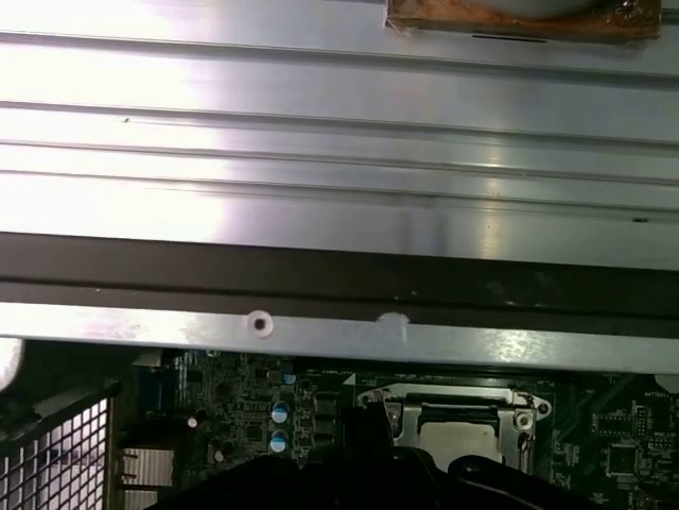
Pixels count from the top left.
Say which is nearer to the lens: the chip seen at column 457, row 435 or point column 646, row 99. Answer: The chip seen at column 457, row 435.
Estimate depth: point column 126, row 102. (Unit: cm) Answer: 24.5 centimetres.
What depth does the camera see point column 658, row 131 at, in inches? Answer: 9.8 inches.
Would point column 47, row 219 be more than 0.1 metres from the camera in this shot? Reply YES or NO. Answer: YES.
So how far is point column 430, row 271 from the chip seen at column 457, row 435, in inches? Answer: 6.8 inches.
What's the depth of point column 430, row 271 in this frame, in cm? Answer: 7.2 centimetres.
